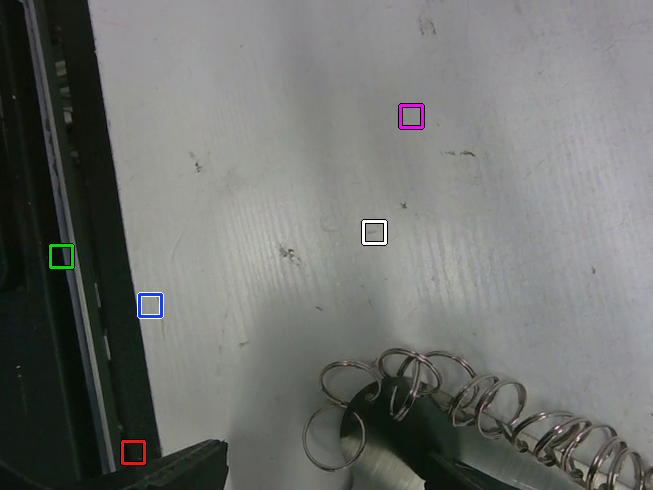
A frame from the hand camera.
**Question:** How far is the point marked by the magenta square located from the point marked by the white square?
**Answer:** 1.8 inches

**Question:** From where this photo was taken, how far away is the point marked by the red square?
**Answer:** 6.3 inches

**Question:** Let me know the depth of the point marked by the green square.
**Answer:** 6.5 inches

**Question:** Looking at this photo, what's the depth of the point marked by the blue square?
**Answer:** 6.3 inches

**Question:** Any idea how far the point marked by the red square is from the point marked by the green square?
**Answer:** 3.4 inches

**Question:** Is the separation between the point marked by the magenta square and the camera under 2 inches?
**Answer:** no

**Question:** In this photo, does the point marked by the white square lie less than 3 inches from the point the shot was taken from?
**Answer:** no

